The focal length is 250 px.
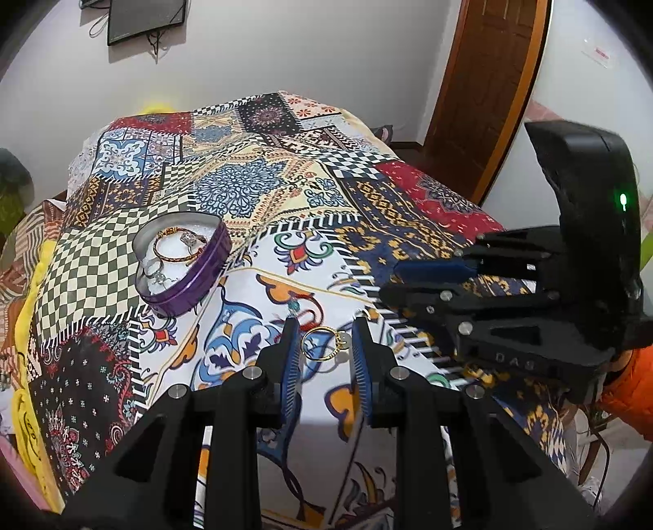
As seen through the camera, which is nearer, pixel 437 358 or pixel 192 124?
pixel 437 358

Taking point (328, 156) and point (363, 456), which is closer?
point (363, 456)

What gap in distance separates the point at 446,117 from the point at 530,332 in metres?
2.150

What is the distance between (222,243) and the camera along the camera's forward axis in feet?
0.687

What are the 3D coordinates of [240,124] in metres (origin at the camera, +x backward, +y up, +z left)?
(-0.599, 0.389, 0.246)

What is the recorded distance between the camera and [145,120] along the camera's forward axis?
471 millimetres

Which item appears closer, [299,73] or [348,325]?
[348,325]

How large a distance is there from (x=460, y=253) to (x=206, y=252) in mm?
194

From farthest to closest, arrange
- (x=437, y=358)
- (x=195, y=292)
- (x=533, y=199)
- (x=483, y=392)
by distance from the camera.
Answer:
1. (x=533, y=199)
2. (x=195, y=292)
3. (x=437, y=358)
4. (x=483, y=392)

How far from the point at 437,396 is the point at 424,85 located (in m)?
2.261

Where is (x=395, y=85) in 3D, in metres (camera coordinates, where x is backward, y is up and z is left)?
(-1.491, 1.331, -0.510)

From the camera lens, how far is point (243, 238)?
23.5 centimetres

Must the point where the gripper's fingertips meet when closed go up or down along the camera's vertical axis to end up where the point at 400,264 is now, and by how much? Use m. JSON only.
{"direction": "up", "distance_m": 0.033}

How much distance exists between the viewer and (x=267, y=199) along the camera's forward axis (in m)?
0.262

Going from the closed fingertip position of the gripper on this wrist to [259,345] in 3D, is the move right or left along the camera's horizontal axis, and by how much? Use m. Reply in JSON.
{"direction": "left", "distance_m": 0.041}

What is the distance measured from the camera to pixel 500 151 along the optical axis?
888 millimetres

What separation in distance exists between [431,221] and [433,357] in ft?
0.639

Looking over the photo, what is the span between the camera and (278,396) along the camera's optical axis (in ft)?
0.233

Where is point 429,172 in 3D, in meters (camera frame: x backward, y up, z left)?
(-1.901, 0.767, -0.867)

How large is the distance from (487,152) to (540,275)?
1804mm

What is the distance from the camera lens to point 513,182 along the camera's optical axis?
2.943ft

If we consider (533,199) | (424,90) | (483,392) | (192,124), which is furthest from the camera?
(424,90)

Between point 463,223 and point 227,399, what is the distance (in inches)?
12.17

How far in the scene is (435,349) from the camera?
0.444 feet

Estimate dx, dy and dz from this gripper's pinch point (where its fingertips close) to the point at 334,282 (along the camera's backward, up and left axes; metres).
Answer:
(-0.049, 0.021, -0.006)

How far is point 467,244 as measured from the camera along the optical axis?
0.790ft

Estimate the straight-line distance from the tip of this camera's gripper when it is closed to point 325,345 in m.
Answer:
0.022
